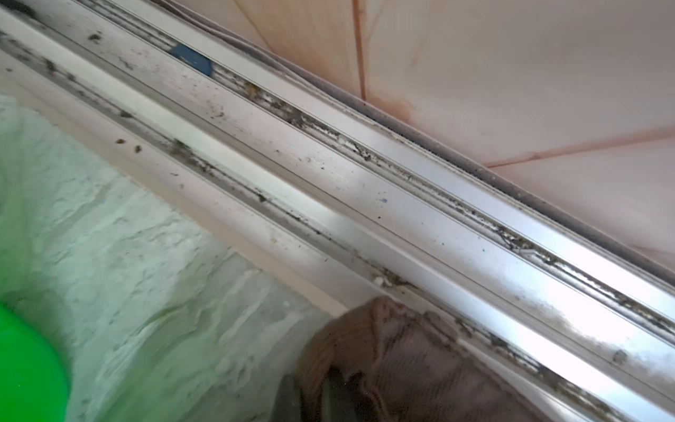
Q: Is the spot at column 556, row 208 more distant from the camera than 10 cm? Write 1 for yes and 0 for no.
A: 1
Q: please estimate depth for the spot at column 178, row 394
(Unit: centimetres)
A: The camera is 15.5 cm from the spot at column 178, row 394.
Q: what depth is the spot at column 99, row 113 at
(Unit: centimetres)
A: Depth: 16.4 cm.
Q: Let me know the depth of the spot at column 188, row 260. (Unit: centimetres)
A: 14.8 cm.
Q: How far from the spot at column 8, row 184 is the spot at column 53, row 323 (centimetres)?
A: Estimated: 6.5 cm.
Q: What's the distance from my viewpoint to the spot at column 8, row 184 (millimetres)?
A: About 154 mm from the camera.
